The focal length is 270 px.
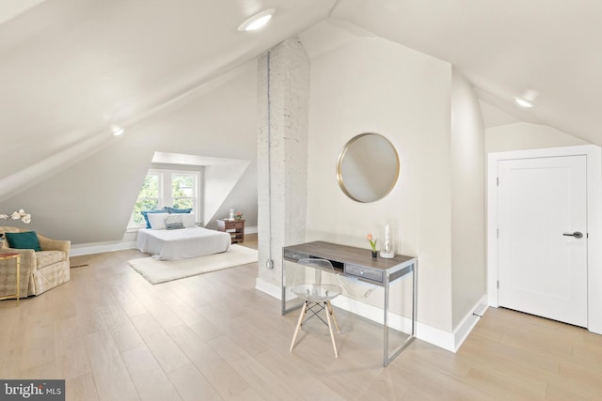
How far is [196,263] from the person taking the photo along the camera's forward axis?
17.3 ft

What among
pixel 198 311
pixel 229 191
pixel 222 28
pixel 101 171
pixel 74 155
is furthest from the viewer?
pixel 229 191

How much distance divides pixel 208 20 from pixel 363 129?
1.98 m

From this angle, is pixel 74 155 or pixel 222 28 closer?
pixel 222 28

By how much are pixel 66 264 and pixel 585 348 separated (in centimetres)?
644

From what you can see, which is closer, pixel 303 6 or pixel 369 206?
pixel 303 6

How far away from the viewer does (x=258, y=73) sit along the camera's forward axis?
3.78 m

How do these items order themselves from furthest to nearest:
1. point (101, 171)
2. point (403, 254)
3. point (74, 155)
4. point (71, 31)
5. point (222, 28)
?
1. point (101, 171)
2. point (74, 155)
3. point (403, 254)
4. point (222, 28)
5. point (71, 31)

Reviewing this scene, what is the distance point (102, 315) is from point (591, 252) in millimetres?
5236

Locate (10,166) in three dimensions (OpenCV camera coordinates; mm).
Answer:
(-2667, -311, 2500)

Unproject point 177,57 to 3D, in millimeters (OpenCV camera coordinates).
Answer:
(-795, -919, 1748)

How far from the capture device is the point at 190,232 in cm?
625

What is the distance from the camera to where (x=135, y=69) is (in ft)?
5.33

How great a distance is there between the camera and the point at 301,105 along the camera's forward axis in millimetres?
3578

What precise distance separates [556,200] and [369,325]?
7.99ft

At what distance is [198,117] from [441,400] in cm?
482

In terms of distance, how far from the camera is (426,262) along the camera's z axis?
2.56 m

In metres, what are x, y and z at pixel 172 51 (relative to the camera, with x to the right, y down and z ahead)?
(-0.76, -0.89, 1.61)

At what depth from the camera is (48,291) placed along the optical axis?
377 cm

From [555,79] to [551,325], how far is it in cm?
270

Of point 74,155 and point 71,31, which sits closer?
point 71,31

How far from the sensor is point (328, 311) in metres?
2.54

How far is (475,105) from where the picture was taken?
300cm
